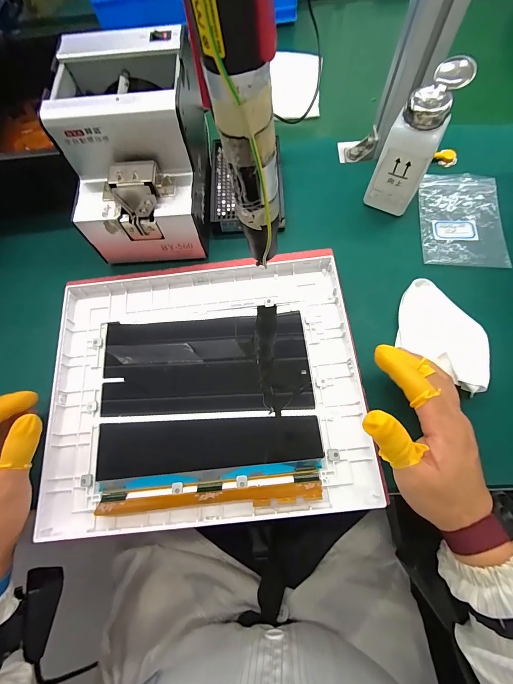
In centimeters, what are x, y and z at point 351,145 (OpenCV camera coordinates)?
(13.0, -26.9, 43.8)

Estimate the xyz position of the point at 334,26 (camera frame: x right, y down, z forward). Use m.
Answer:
(0.153, -0.617, 0.626)

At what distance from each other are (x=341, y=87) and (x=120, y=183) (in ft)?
2.121

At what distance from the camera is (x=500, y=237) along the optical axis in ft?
1.251

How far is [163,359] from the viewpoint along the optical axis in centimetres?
121.8

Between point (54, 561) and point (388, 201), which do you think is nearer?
point (388, 201)

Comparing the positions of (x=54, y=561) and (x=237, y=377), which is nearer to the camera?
(x=54, y=561)

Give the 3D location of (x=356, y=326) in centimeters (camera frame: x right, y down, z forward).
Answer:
(11.1, -1.7, 35.4)

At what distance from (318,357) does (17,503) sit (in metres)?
0.298

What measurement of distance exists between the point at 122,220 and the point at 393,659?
566 millimetres

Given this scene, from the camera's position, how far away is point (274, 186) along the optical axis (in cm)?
22.7

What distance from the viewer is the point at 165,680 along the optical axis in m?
0.276

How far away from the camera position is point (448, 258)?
1.219 ft

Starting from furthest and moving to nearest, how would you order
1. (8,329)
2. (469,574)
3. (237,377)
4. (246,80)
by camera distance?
(237,377)
(8,329)
(469,574)
(246,80)

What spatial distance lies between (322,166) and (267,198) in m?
0.267

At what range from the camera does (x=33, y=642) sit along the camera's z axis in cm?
29.1

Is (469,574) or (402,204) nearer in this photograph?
(469,574)

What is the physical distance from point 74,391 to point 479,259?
1.576ft

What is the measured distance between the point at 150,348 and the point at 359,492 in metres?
1.013

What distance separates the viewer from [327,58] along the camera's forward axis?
66.4cm

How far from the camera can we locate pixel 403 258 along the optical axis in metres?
0.377

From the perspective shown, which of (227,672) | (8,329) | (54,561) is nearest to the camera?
(227,672)

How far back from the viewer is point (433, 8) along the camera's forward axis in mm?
286
